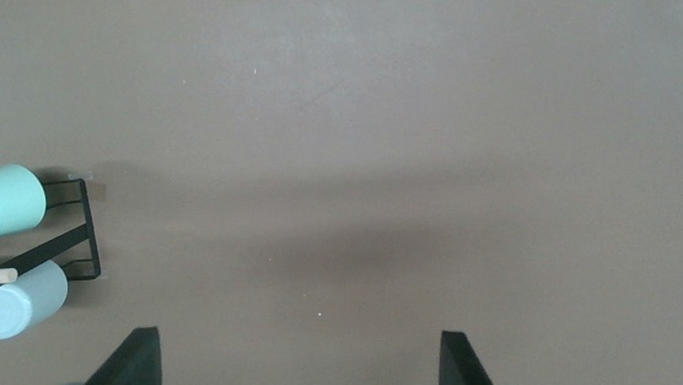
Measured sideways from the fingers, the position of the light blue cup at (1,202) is 32.2 cm to the left.
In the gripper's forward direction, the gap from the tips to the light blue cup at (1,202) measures 31.3 cm.
